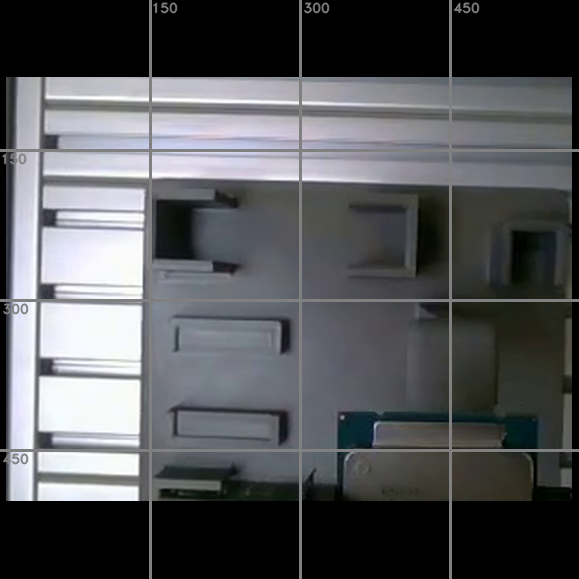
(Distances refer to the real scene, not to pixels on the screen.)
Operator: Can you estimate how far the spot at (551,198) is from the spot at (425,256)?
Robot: Around 7.1 centimeters, point to point.
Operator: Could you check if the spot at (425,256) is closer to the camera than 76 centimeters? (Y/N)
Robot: Y
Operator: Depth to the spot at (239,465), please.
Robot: Its depth is about 36.5 centimeters.
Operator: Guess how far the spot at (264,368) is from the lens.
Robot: I'd say 36.1 centimeters.
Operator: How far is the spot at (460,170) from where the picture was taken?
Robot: 35.1 centimeters, roughly.
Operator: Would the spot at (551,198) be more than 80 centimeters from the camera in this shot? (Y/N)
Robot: N
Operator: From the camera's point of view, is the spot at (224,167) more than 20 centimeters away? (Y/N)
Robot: Y
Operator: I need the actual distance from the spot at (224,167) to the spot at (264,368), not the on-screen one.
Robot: ~10.7 centimeters
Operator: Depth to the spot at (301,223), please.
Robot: 35.9 centimeters.
